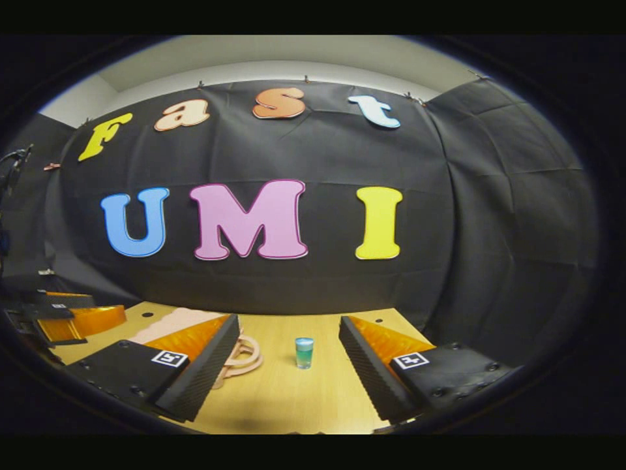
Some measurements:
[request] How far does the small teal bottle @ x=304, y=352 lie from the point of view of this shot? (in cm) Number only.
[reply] 38.1
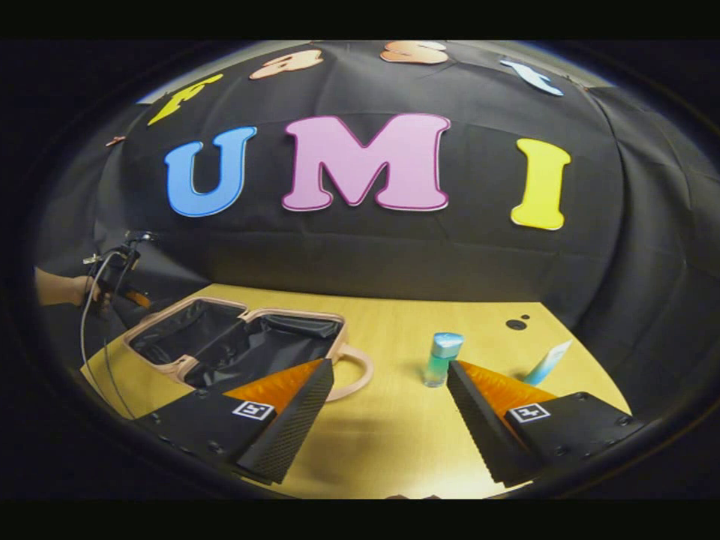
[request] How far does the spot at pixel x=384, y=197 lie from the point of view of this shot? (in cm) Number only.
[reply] 48.7
